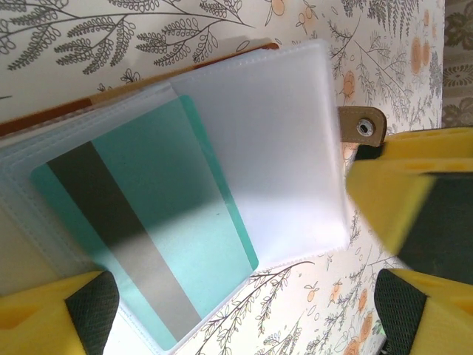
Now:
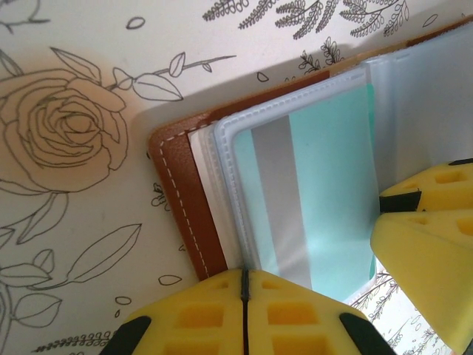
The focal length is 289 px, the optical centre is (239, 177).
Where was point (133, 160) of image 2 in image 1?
out of view
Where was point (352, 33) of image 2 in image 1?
[155, 63]
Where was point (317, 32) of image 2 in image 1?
[112, 65]
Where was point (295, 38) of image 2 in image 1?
[86, 73]
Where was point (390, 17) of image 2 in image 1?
[197, 46]
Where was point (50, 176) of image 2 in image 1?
out of view
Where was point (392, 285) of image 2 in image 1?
[274, 284]
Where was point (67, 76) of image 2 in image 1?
out of view
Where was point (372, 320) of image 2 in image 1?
[261, 321]
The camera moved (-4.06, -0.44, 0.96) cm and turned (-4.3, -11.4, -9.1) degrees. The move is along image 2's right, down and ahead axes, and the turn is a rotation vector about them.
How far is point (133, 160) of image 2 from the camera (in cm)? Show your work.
Match in image 1: out of view, so can't triangulate
Depth ≈ 7.0 cm
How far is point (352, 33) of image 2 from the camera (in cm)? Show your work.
Match in image 1: (155, 63)
Lens distortion: small
Corrected for the turn = (155, 63) rotated by (4.3, 11.4, 9.1) degrees = (233, 34)
Disparity in x = 233 − 352 = -119 px
Pixels from centre = 233 − 239 = -6 px
Depth = (focal length × move right − pixels from centre × move ahead) / disparity = (289 × (-4.06) − (-6) × 0.96) / (-119) = (-1173.34 − (-5.76)) / (-119) = -1167.58 / (-119) = 9.8 cm
